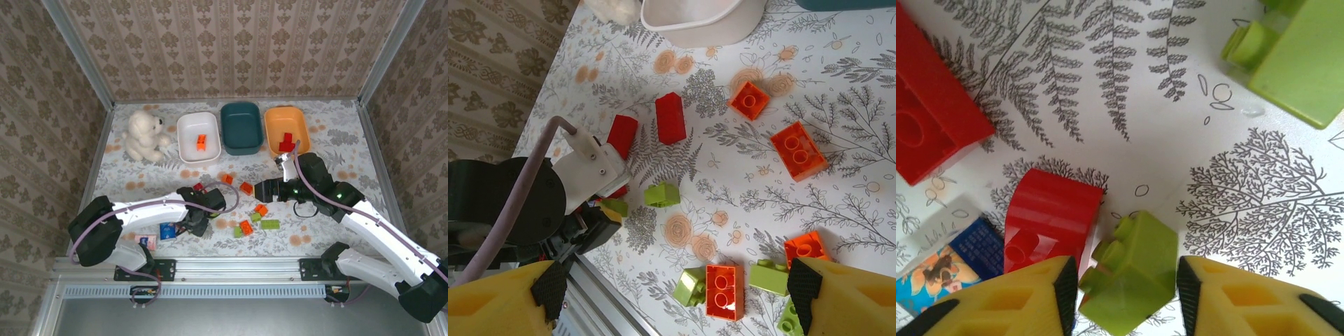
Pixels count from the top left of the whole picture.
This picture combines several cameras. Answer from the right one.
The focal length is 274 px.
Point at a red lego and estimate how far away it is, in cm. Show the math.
Position in the image: (1053, 214)
Endpoints: (1006, 217), (1087, 240)
Span in the image = √((1087 − 1006)² + (240 − 217)²) = 84 px
Physical span ≈ 3.2 cm
Depth = focal length × physical span ÷ span in the image = 274 × 3.2 ÷ 84 = 10.4 cm
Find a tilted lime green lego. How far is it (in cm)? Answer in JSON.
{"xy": [1134, 269], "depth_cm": 8.5}
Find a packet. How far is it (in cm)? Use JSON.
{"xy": [945, 262], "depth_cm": 10.8}
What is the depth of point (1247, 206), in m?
0.100
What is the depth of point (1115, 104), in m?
0.095
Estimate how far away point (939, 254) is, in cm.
10.7
